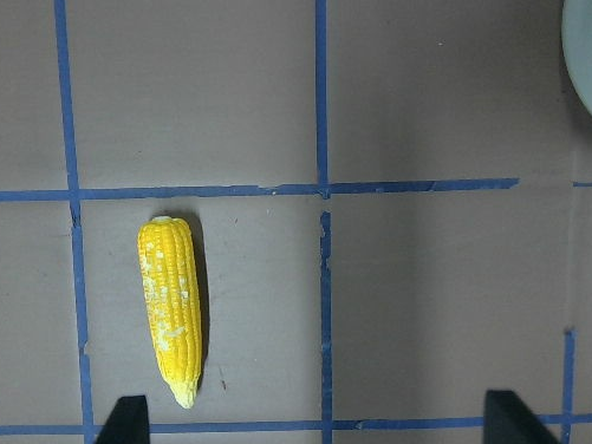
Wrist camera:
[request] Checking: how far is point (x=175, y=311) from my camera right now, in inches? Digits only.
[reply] 19.3
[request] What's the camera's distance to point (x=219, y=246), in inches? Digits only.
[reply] 20.9
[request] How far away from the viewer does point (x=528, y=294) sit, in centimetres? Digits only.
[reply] 54.8
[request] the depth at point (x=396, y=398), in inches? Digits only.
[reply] 22.0
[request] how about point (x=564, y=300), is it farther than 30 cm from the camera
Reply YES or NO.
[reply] YES
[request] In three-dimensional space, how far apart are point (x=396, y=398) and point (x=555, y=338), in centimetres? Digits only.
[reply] 16.8
